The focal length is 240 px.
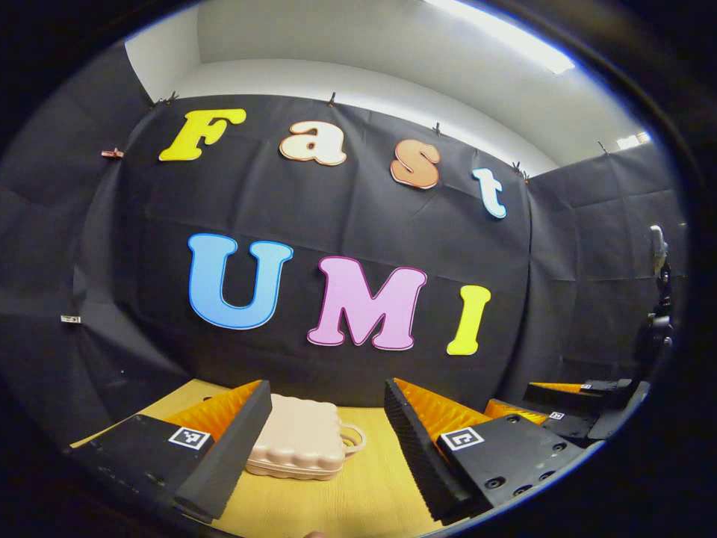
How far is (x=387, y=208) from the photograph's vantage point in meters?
0.789

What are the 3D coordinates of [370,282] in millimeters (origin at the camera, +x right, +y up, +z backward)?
(39, -46, -756)

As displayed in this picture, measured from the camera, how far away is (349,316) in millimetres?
729

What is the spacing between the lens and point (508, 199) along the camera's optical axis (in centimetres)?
95.5

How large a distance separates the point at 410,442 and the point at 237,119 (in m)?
1.026

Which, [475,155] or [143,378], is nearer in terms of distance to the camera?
[143,378]

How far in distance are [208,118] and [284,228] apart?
2.056 ft

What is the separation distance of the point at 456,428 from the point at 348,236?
70.4 centimetres

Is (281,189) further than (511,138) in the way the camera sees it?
No

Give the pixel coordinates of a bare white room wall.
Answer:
[375, 82]

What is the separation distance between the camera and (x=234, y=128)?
645 mm

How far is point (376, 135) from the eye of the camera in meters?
0.806

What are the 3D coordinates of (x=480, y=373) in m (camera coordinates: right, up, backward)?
(0.547, -0.506, -0.869)

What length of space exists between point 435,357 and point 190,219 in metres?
0.996

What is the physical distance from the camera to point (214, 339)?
0.637m

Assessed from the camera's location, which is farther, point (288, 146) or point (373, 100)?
point (373, 100)

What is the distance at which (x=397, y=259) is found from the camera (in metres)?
0.786

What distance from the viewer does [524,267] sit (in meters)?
0.950

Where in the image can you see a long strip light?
(502, 33)
